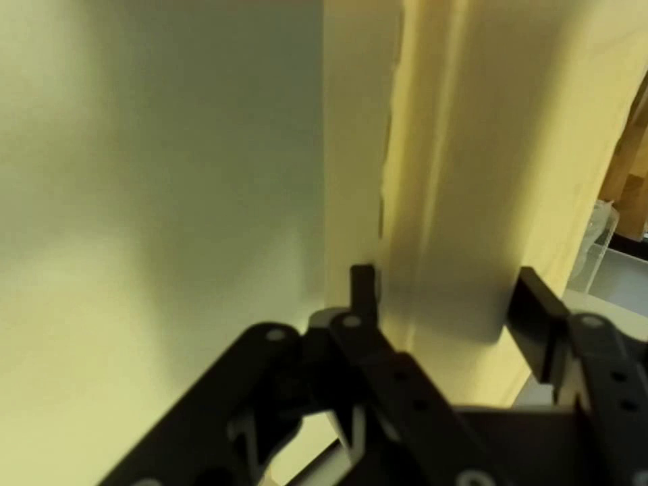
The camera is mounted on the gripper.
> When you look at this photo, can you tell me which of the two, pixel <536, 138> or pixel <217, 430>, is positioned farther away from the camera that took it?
pixel <536, 138>
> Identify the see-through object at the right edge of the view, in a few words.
a clear plastic container
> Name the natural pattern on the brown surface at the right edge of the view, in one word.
woodgrain
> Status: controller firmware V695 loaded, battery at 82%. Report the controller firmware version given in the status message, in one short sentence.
The controller firmware version is V695.
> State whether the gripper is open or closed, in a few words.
open, with its fingers apart
